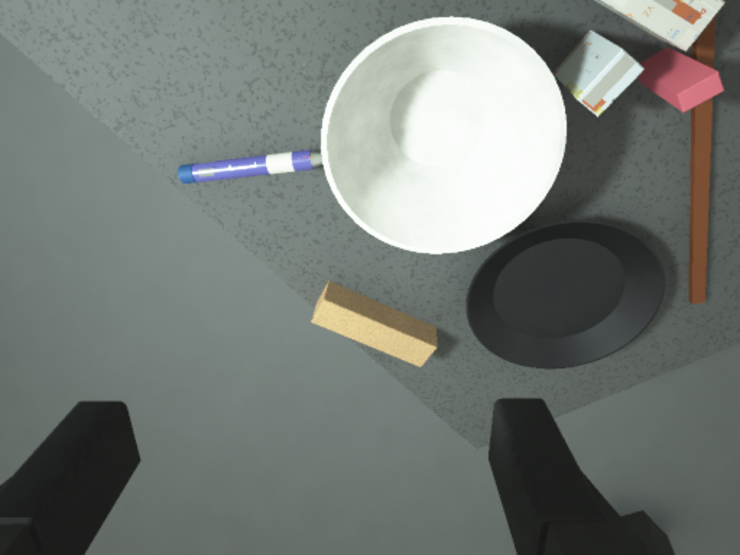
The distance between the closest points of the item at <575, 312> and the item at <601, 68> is 0.11 m.
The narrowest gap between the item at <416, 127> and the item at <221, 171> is 0.03 m.
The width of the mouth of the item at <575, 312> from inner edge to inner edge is 0.18 m.
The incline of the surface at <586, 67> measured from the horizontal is 90 degrees.
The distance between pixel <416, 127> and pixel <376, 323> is 0.20 m.
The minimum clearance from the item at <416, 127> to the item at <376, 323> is 0.12 m.
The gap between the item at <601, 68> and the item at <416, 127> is 0.01 m.
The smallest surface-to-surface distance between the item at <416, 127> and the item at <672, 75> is 0.07 m.
